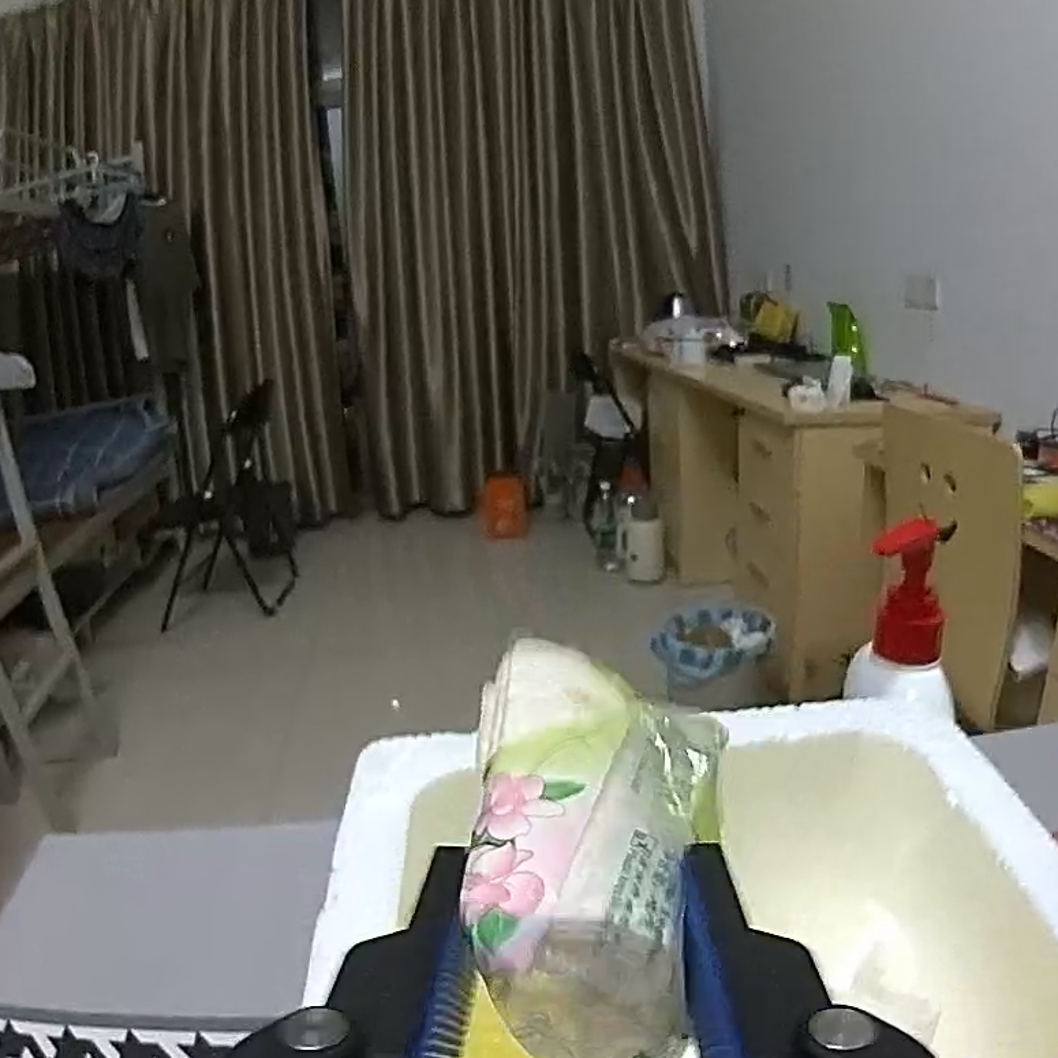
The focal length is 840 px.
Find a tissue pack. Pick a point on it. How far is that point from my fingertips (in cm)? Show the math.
Where the fingertips would meet: at (574, 871), depth ≈ 13.1 cm
Tissue pack: at (582, 877), depth ≈ 10.3 cm
Forward = object depth - fingertip depth = 10.3 - 13.1 = -2.8 cm
Right of the fingertips ≈ 0.1 cm
Down from the fingertips ≈ -0.7 cm
Distance = √(forward² + right² + down²) = √((-2.8)² + 0.1² + (-0.7)²) = 2.9 cm
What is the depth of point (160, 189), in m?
2.939
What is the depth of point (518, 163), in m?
3.193
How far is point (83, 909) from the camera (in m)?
0.392
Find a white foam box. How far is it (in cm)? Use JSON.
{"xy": [1046, 862], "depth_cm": 17.5}
